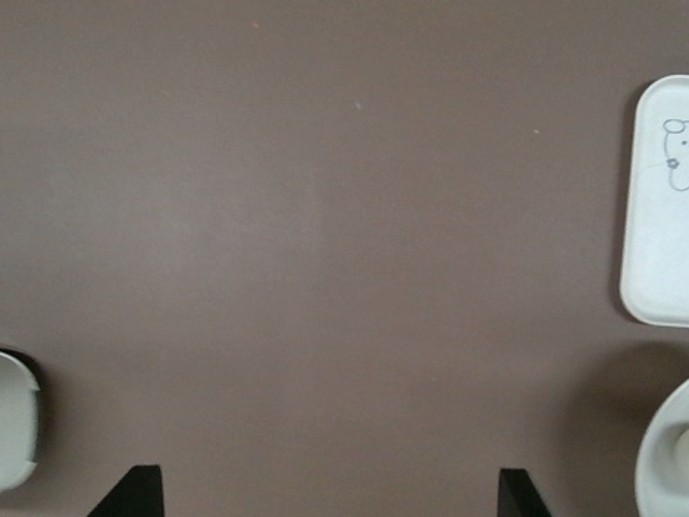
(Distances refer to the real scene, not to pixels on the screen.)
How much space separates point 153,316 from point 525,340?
13.78 inches

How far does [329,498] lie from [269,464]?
0.07 m

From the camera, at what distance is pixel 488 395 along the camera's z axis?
51.7 cm

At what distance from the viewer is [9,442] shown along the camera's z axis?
513 mm

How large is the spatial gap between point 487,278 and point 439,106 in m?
0.16

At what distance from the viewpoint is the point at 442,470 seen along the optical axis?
0.52 meters

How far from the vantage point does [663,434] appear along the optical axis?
49.9 centimetres

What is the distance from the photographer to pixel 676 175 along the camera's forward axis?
1.648 feet

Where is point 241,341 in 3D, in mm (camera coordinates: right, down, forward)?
(-97, 79, 538)

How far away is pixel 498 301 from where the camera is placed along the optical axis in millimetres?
517

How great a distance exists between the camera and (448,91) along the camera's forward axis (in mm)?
524

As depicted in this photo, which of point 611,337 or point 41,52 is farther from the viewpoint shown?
point 41,52

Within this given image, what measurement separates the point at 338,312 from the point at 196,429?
0.18 metres

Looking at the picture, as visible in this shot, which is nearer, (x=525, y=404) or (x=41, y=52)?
(x=525, y=404)

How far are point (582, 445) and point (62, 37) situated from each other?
62.1 centimetres

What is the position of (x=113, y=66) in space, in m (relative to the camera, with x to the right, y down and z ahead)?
(-0.217, -0.180, 0.552)

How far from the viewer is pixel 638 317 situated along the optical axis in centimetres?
50.1

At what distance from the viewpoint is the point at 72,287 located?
1.817ft

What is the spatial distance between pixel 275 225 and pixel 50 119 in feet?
0.79

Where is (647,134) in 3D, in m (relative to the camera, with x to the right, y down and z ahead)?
(0.273, -0.112, 0.506)
